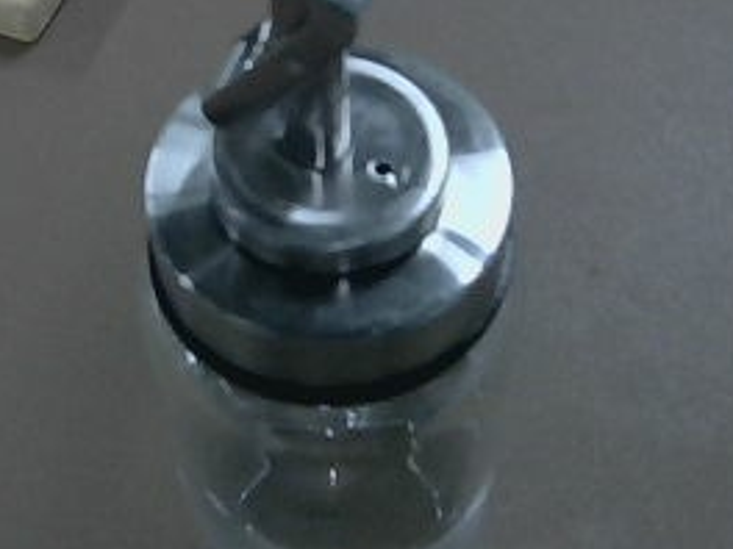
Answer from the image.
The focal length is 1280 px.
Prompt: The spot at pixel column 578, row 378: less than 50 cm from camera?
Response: yep

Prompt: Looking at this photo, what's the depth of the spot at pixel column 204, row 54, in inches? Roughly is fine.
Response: 16 in

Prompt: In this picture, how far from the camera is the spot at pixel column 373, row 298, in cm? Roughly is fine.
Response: 17 cm

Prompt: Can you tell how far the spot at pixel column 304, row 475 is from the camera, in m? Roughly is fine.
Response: 0.21 m

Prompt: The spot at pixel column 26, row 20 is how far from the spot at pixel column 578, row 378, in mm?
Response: 198 mm

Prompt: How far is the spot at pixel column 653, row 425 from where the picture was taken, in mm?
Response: 337 mm

